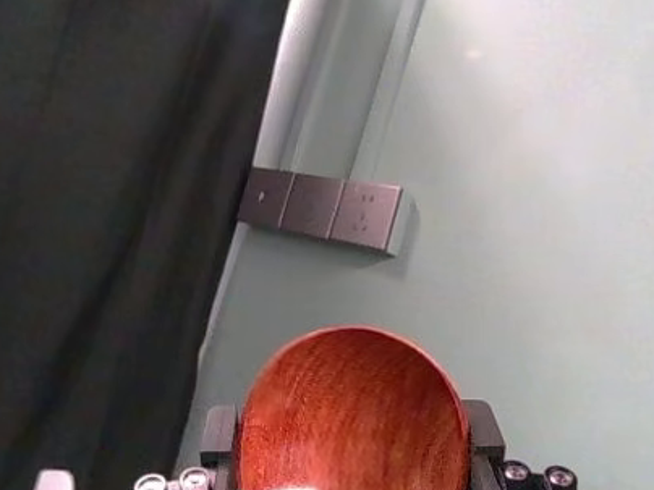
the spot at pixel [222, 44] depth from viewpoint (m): 0.94
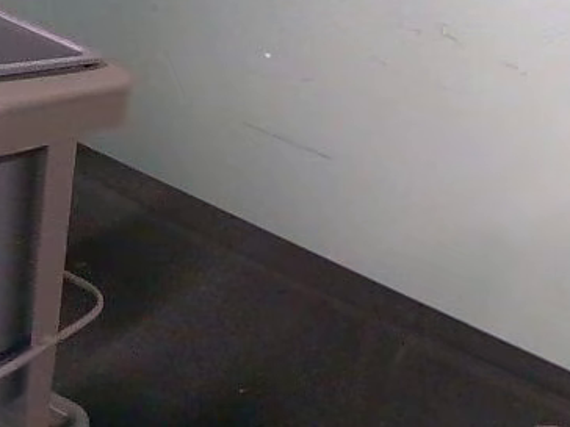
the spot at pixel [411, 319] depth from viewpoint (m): 0.40
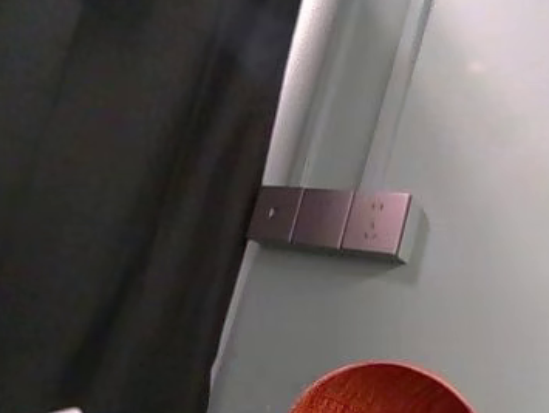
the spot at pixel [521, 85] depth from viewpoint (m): 0.77
